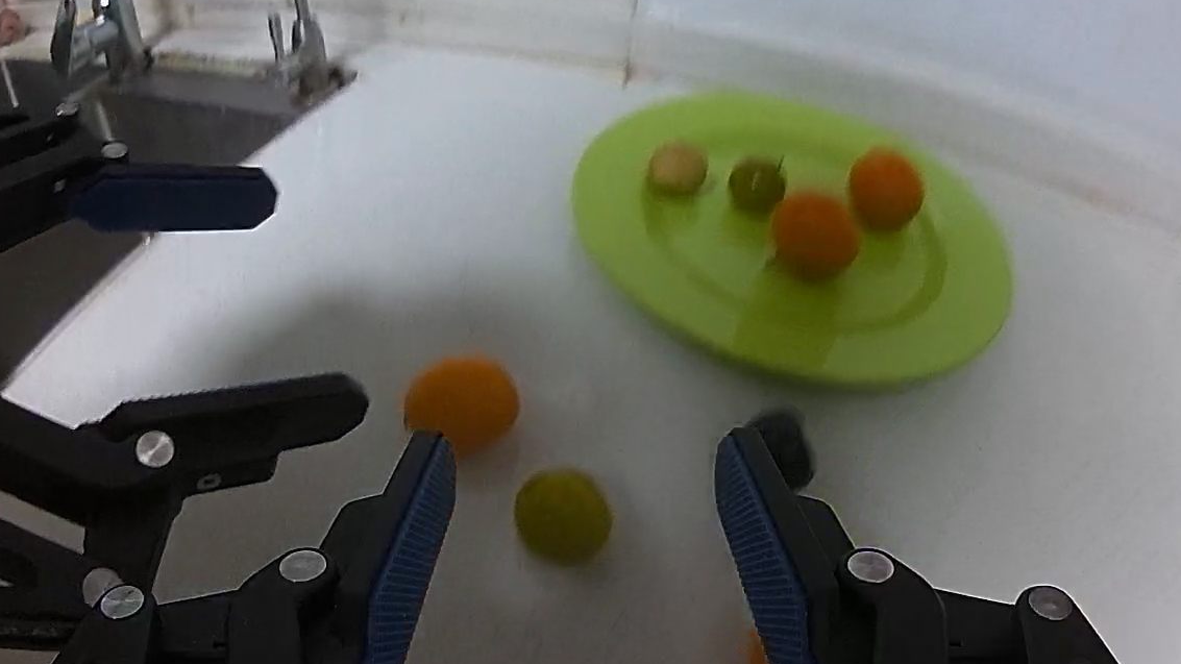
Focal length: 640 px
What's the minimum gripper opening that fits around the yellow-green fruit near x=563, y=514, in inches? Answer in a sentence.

It's about 1.1 inches across.

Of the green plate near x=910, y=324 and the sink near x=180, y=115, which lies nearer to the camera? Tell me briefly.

The green plate, it seems.

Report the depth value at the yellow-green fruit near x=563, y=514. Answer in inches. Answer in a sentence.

The depth is 6.8 inches.

